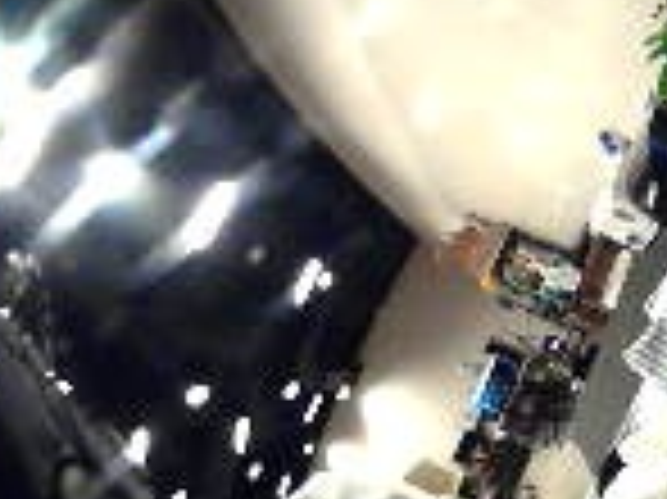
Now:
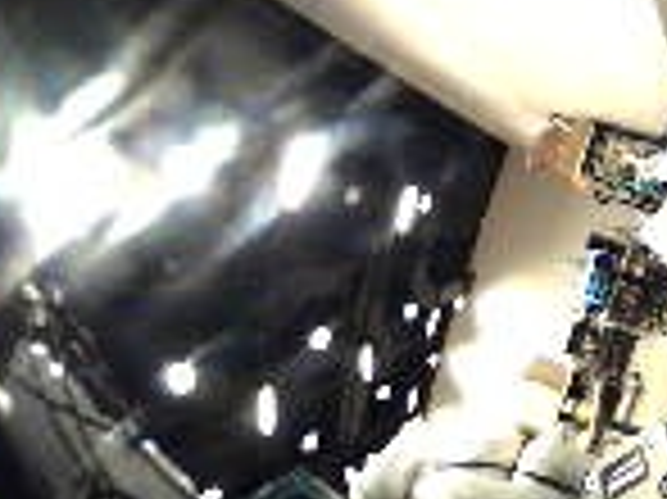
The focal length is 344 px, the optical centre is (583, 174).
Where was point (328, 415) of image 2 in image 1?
[192, 483]
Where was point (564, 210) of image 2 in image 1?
[466, 313]
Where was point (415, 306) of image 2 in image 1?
[297, 386]
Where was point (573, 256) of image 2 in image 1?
[470, 360]
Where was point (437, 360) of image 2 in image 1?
[314, 450]
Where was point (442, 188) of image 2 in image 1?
[344, 267]
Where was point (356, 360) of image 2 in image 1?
[230, 430]
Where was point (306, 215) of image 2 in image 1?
[208, 263]
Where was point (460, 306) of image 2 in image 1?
[345, 396]
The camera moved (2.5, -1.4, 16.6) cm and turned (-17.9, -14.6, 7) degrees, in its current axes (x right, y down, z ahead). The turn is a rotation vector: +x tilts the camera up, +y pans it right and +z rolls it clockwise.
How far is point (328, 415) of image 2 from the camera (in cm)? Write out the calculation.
Match in image 1: (192, 483)
Lens distortion: too large to triangulate
Estimated depth ~ 332.7 cm
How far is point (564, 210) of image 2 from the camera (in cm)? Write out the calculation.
Match in image 1: (466, 313)
Lens distortion: too large to triangulate
Estimated depth ~ 613.0 cm
